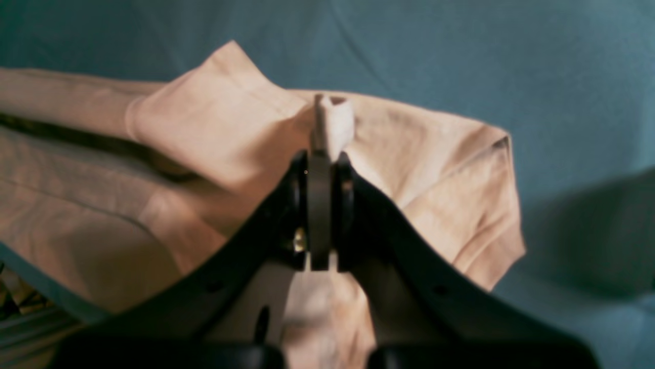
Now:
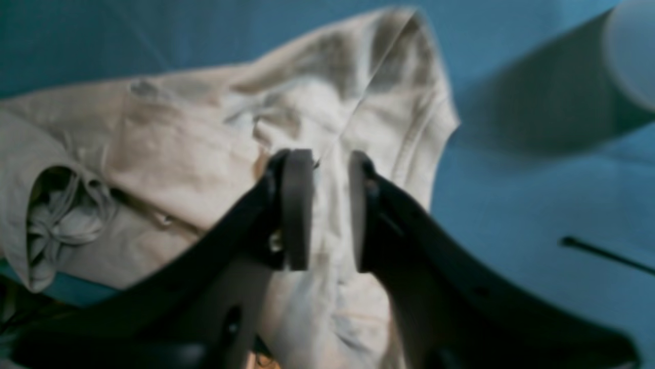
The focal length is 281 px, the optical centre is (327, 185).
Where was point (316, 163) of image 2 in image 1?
hidden
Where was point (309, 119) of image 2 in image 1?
hidden
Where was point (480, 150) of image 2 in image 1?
[544, 281]
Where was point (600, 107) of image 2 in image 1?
out of view
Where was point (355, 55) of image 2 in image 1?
[426, 147]
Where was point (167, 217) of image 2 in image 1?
hidden
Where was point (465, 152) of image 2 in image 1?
[526, 279]
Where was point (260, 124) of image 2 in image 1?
hidden
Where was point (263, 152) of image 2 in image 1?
hidden
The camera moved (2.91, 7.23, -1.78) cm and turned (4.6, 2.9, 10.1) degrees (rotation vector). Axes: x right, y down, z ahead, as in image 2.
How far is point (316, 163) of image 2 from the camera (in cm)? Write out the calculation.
Match in image 1: hidden, so can't triangulate
Estimated depth ~ 19.0 cm
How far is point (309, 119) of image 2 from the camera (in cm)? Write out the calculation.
Match in image 1: hidden, so can't triangulate
Estimated depth ~ 19.7 cm
